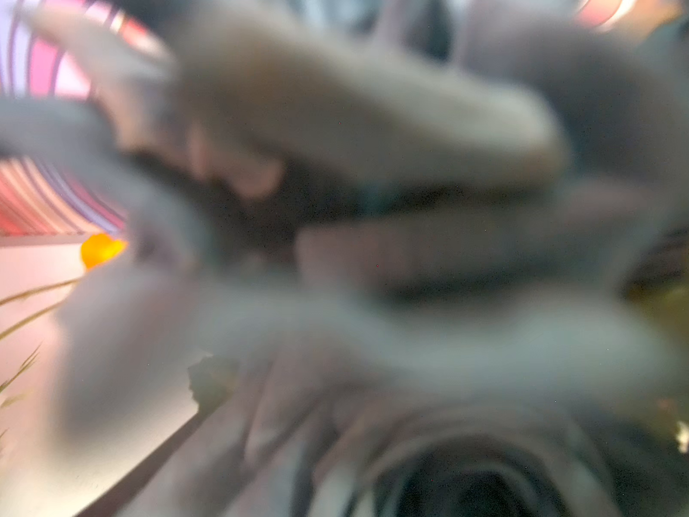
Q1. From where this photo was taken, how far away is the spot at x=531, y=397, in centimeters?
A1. 6.0 cm

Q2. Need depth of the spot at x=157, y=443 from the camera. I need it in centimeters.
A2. 23.1 cm

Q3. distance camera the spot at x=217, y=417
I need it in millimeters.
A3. 80 mm

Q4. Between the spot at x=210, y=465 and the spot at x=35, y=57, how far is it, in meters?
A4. 0.426 m

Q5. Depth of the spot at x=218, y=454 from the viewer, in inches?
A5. 3.0 in

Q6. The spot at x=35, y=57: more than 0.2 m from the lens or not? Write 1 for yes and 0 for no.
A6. 1

